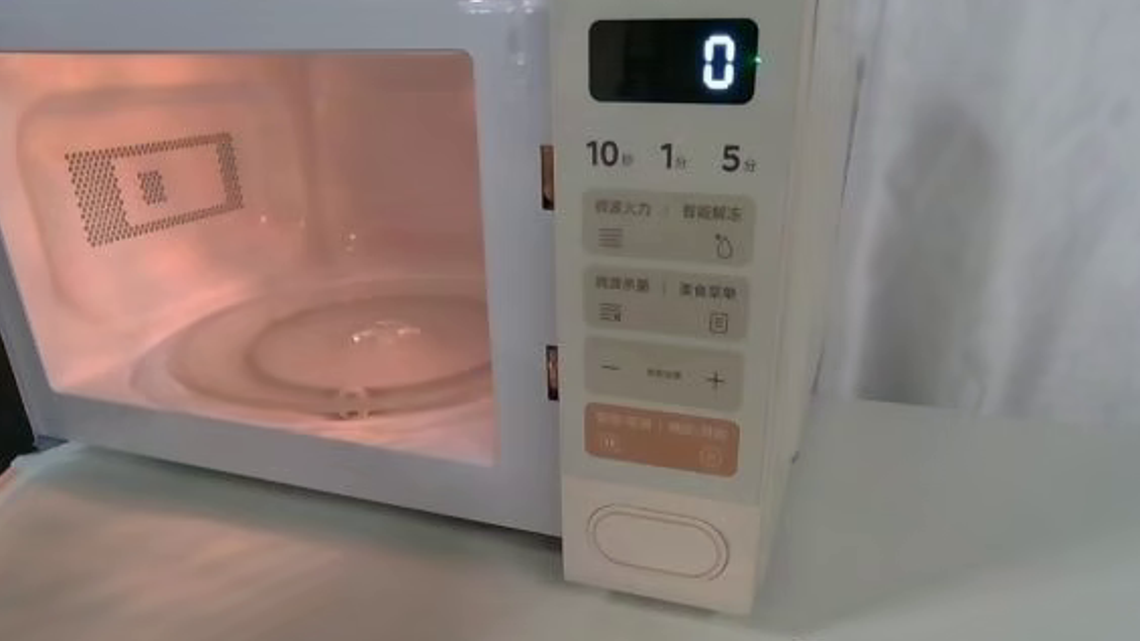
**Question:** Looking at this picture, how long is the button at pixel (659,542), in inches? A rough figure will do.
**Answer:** ~2 in.

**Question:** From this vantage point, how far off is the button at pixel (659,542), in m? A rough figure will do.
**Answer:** ~0.32 m.

